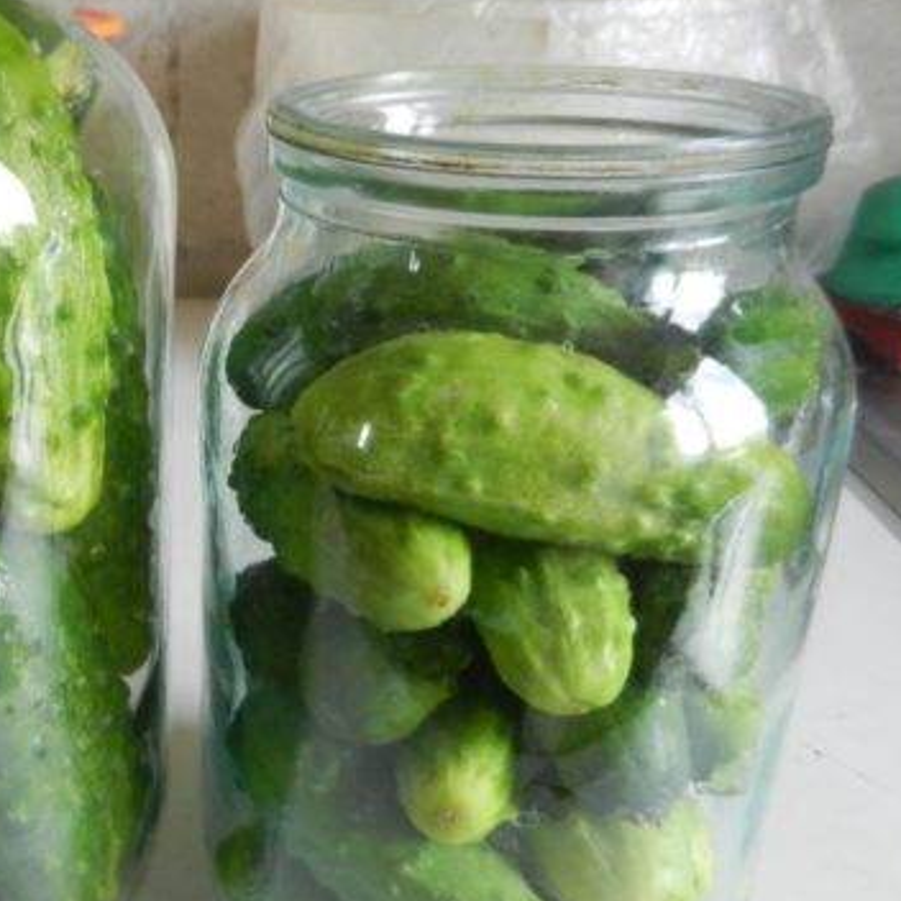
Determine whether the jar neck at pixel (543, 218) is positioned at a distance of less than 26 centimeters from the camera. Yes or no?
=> no
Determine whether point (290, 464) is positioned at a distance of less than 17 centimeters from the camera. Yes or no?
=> no
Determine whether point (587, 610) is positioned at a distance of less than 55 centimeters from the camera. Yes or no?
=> yes
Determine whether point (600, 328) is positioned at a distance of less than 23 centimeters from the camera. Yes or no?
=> no
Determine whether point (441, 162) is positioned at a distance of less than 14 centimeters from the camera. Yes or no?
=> no
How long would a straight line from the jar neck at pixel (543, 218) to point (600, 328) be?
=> 2.1 centimeters
